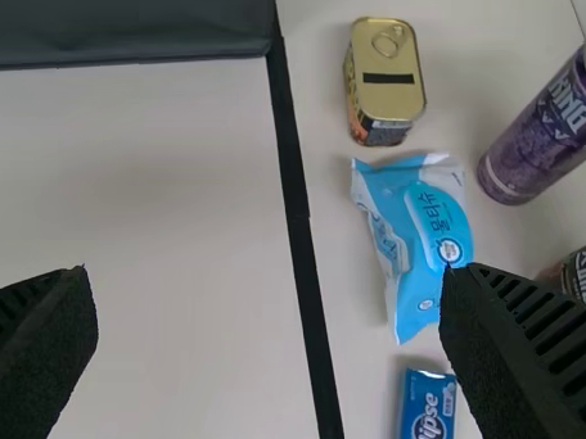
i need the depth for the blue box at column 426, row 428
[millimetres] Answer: 342 millimetres, roughly.
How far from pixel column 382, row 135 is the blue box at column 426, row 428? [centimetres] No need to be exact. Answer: My estimate is 23 centimetres.
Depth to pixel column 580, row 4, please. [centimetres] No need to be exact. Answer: Close to 51 centimetres.
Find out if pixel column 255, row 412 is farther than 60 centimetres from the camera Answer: no
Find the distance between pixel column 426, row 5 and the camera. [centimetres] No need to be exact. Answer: The depth is 50 centimetres.
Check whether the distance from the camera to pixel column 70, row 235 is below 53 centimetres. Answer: yes
